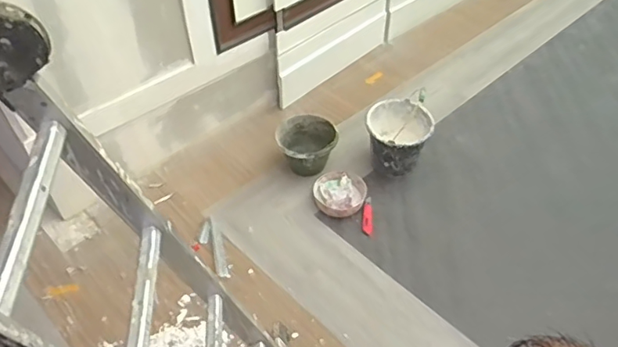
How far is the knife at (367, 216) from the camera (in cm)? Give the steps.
Edge pixels: (368, 196), (367, 235)
Real span across the line of sight: about 14.9 cm
Span in pixels = sqrt((368 - 367)^2 + (235 - 196)^2) = 39 px
Focal length: about 520 px
Distance = focal length * real span / span in pixels = 520 * 14.9 / 39 = 198.7 cm
